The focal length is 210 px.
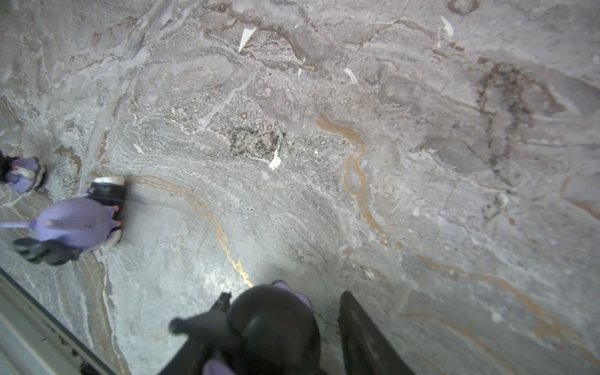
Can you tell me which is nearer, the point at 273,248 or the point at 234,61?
the point at 273,248

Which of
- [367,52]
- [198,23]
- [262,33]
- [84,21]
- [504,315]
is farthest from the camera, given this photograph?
[84,21]

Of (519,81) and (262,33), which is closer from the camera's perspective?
(519,81)

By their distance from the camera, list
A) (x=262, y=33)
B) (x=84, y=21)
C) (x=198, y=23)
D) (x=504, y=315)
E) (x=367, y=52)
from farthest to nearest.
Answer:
(x=84, y=21) > (x=198, y=23) > (x=262, y=33) > (x=367, y=52) > (x=504, y=315)

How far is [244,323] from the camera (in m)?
0.066

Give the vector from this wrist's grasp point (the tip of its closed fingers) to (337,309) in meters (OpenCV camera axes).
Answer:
(0.024, 0.006, 0.007)

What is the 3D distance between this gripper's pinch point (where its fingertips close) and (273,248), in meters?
0.030

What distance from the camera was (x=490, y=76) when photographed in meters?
0.106

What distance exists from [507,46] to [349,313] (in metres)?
0.145

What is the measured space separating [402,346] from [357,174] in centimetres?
7.6

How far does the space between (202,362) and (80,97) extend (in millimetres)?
255

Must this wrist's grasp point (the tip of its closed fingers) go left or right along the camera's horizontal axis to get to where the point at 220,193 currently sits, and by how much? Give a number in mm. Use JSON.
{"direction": "left", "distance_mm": 44}

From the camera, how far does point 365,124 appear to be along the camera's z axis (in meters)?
0.118

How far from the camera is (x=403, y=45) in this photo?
12.2 centimetres

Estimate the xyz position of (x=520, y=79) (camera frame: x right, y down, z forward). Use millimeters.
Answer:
(113, -48, 102)

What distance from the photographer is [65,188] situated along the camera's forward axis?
177mm

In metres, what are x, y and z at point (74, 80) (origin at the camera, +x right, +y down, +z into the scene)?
(-0.212, -0.097, 0.208)

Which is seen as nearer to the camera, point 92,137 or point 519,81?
point 519,81

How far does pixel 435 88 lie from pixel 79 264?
25.8cm

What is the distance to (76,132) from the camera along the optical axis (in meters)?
0.189

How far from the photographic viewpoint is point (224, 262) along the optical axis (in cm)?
12.4

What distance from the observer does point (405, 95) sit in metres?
0.116

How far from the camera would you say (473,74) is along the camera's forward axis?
0.355ft

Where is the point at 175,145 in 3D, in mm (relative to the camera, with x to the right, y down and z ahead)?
(-82, -27, 154)

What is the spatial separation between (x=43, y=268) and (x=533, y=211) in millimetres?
310

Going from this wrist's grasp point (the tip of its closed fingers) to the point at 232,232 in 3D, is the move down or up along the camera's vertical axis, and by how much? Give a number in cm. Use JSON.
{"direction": "up", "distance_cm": 2.4}

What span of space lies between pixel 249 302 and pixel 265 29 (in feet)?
0.544
